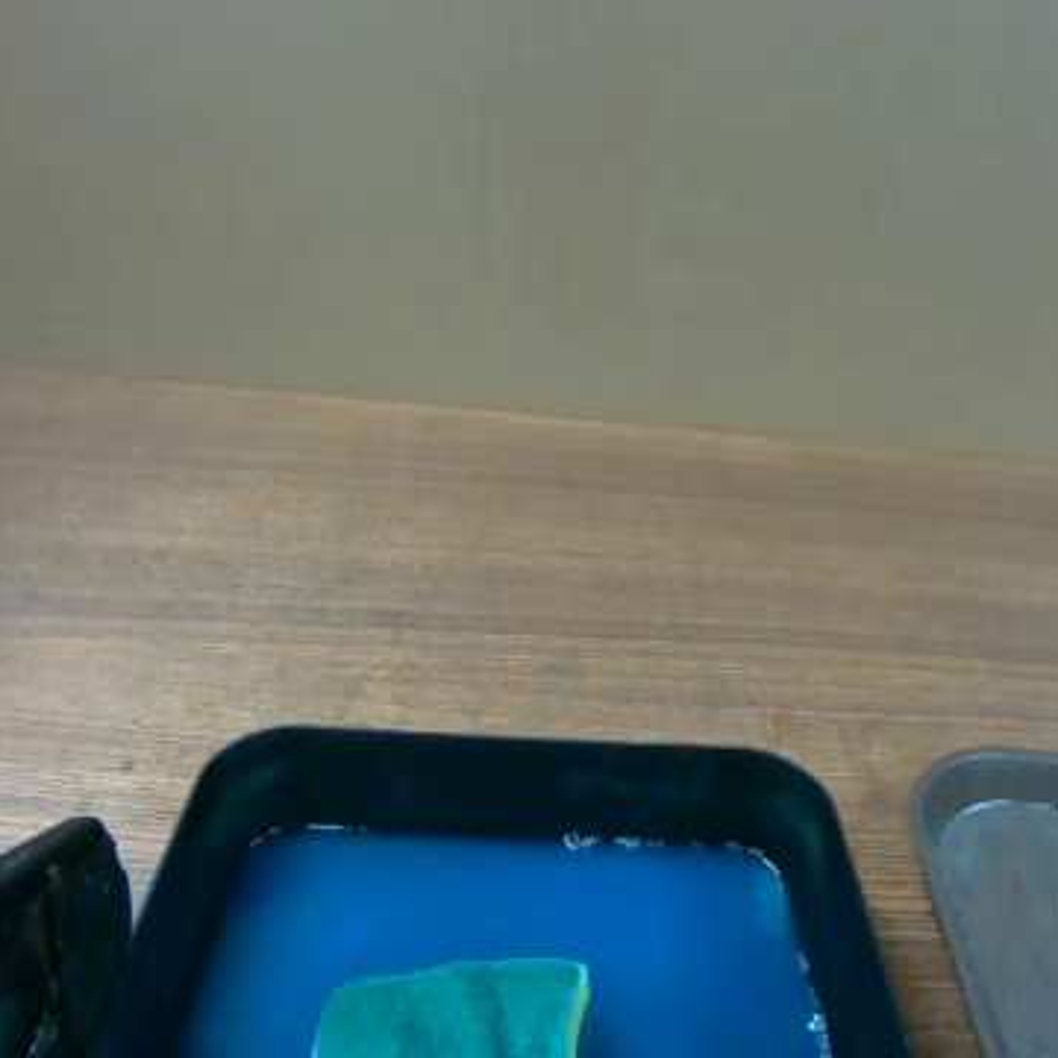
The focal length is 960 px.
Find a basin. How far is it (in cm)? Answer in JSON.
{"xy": [515, 780], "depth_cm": 29.7}
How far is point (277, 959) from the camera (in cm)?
26.4
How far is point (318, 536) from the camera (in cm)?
46.3
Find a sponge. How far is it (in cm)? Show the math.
Pixel: (456, 1009)
Edge pixels: (324, 1008), (586, 1008)
Apparent size = 586 - 324 = 262 px
Real size ≈ 6.3 cm
Distance = focal length · real size / apparent size = 960 · 6.3 / 262 = 23.1 cm
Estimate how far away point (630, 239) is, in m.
0.560
